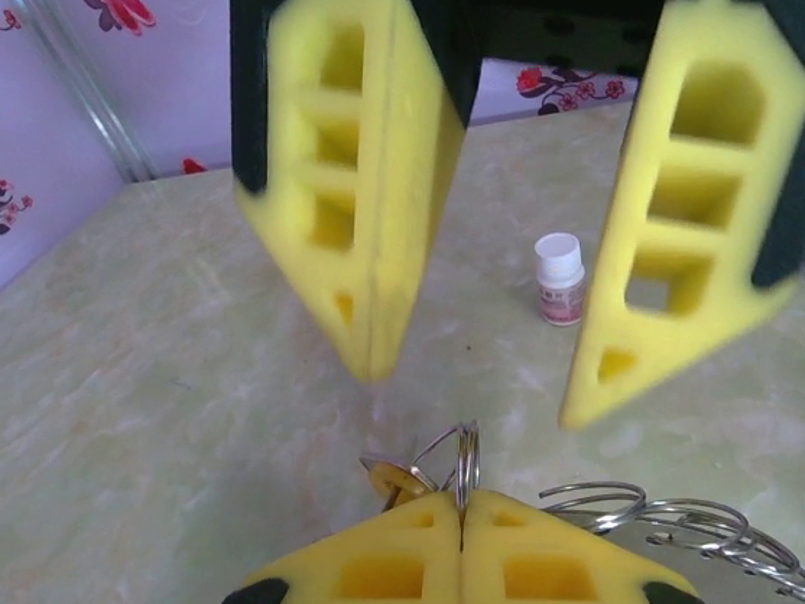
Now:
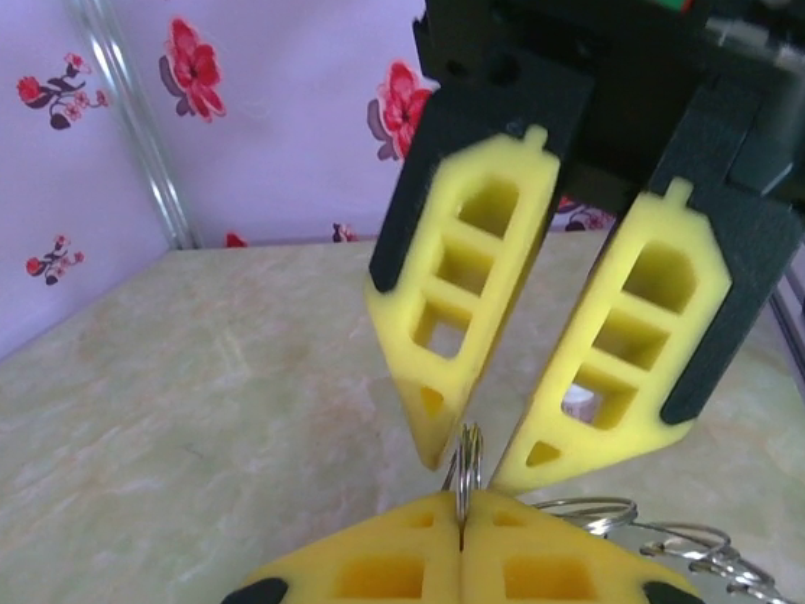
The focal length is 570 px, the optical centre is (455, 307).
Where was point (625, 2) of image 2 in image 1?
moved
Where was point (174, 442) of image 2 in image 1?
[159, 378]
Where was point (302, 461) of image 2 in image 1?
[292, 380]
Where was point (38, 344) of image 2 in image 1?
[3, 297]
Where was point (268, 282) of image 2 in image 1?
[233, 204]
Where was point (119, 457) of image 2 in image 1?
[105, 399]
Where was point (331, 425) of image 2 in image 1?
[317, 341]
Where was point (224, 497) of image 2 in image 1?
[218, 425]
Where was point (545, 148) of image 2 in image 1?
moved
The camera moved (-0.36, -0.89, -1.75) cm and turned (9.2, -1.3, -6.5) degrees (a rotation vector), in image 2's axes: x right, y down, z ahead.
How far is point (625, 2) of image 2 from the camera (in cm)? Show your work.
Match in image 1: it moved, so can't triangulate
Estimated depth ≈ 9.3 cm
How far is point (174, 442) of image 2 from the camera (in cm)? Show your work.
Match in image 1: (159, 378)
Lens distortion: small
With the camera's turn undone = (159, 378) rotated by (-9.2, 1.3, 6.5) degrees = (156, 438)
Disparity in x = 156 - 174 = -18 px
Pixels from centre = 156 - 455 = -299 px
Depth = (focal length × move right - pixels from centre × move ahead) / disparity = (570 × (-0.36) - (-299) × (-1.75)) / (-18) = (-205.2 - 523.25) / (-18) = -728.45 / (-18) = 40.5 cm
